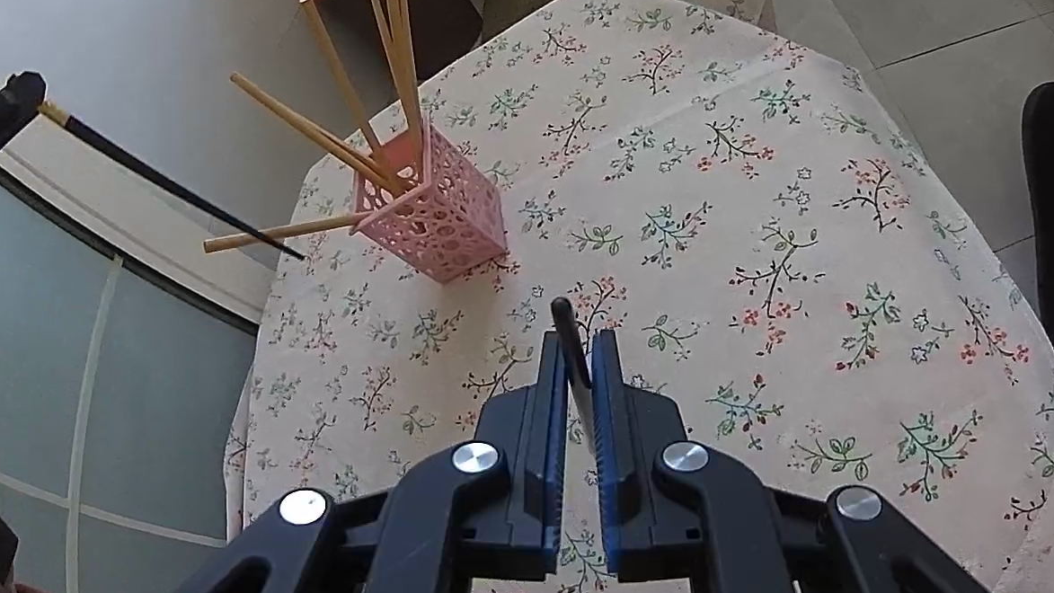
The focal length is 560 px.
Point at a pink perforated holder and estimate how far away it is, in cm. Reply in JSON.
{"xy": [446, 226], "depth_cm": 38.6}
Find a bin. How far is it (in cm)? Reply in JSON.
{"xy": [446, 24], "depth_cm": 103.3}
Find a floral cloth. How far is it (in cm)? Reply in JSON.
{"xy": [721, 199], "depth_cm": 35.9}
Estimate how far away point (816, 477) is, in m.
0.25
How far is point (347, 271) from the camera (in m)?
0.51
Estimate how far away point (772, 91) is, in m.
0.38
